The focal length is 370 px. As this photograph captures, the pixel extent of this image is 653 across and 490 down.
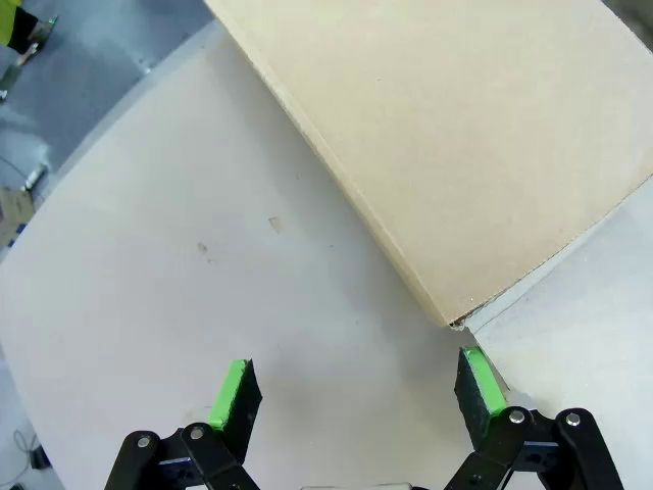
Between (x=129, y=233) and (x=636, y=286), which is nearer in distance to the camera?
(x=636, y=286)

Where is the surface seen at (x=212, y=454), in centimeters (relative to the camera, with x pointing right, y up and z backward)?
(-3.0, -5.3, -8.3)

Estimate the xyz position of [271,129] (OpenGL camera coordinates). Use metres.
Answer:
(-0.041, 0.092, -0.269)

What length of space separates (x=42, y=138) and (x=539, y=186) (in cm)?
226.0

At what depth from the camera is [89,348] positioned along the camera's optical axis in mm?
281

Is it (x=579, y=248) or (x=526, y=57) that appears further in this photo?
(x=579, y=248)

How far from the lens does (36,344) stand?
298mm

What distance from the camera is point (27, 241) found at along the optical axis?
0.316 metres

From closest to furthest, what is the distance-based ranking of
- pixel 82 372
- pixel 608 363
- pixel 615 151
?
pixel 615 151 < pixel 608 363 < pixel 82 372

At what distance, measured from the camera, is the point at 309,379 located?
0.789 feet

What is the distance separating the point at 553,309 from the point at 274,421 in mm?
196

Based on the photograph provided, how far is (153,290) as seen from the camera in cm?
27.2

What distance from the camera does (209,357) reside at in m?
0.256

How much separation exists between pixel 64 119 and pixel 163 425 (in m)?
1.959

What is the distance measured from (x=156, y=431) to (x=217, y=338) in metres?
0.104

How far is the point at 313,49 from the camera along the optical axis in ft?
0.474

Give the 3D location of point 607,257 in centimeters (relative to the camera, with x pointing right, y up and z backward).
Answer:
(11.6, -0.3, -12.2)

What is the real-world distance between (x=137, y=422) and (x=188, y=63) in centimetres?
32.2

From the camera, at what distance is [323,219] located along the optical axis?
0.827ft

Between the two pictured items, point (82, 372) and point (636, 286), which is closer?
point (636, 286)

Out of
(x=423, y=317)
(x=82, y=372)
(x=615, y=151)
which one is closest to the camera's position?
(x=615, y=151)

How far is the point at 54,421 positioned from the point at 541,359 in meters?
0.425

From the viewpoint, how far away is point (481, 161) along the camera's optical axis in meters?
0.116
